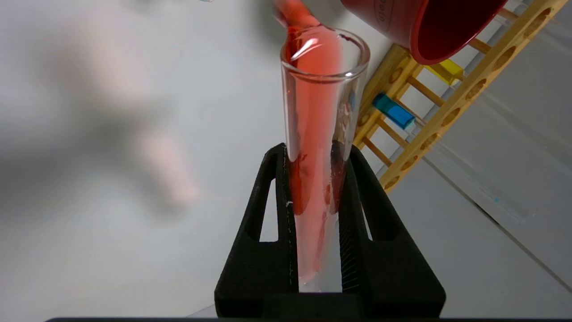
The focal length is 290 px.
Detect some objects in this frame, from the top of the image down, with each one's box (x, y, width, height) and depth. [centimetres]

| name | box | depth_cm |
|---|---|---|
| red cup | [341, 0, 166, 65] | 17.8 |
| wooden test tube rack | [353, 0, 215, 192] | 30.3 |

